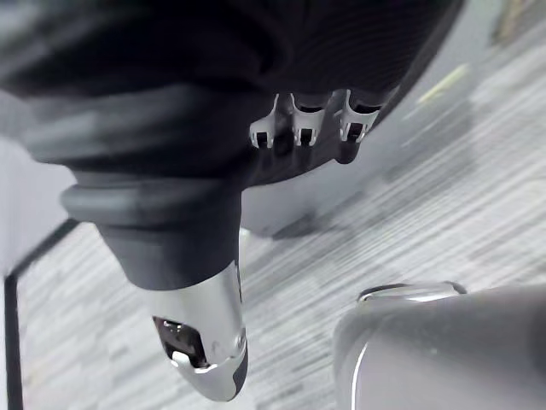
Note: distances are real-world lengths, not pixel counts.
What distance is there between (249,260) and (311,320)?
0.738 ft

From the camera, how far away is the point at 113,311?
899mm

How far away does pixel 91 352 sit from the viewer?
895 mm

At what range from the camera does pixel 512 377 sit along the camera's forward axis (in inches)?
5.53

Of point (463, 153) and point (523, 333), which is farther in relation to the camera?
point (463, 153)

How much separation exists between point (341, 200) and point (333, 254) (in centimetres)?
13.5

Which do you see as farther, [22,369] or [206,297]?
[22,369]

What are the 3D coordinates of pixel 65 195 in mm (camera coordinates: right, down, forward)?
(-53, -5, 68)

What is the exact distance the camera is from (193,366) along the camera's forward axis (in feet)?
0.543

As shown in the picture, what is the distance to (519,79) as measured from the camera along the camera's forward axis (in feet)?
1.729

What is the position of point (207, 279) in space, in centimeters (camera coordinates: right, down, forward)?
(-2.2, 2.5, 9.8)

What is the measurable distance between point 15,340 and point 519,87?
1.932 meters

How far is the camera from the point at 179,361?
0.163 metres

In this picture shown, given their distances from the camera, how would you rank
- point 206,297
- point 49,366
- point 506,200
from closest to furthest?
point 206,297 < point 506,200 < point 49,366

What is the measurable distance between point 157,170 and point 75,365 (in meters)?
1.209

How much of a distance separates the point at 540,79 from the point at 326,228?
530 mm

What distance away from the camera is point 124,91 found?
0.049 m

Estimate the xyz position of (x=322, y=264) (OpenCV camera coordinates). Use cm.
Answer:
(13.6, 11.9, 61.5)

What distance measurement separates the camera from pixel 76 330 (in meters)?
0.961

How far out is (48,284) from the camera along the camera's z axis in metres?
1.117

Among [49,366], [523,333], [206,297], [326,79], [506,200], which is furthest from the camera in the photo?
[49,366]

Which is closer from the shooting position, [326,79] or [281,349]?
[326,79]

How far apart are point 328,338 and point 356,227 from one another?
254 millimetres
